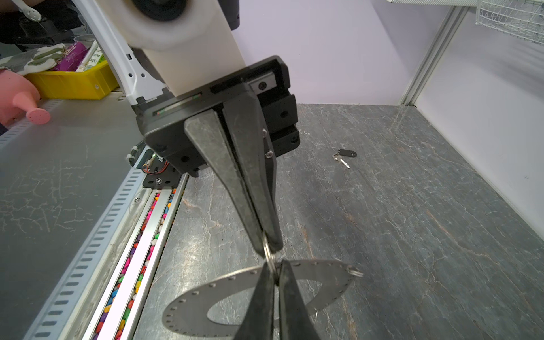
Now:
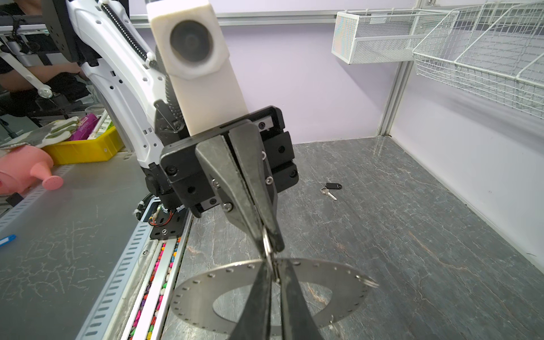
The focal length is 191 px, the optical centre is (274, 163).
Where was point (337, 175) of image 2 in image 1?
[352, 142]
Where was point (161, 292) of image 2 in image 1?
[153, 243]
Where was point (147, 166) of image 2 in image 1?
[135, 101]
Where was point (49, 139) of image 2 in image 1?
[32, 66]
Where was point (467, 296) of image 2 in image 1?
[485, 284]
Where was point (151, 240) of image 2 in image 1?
[144, 189]
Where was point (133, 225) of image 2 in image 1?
[125, 171]
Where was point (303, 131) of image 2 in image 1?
[314, 91]
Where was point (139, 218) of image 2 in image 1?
[132, 164]
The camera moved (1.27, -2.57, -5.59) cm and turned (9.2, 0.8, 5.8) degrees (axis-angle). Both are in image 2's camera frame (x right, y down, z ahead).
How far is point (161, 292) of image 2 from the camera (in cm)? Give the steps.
In image 1: (153, 243)
Lens distortion: small, but non-square pixels can throw off triangulation
Depth ~ 36.2 cm
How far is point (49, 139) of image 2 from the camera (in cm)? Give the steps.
In image 1: (32, 66)
Lens distortion: small, but non-square pixels can throw off triangulation
Depth ~ 62.9 cm
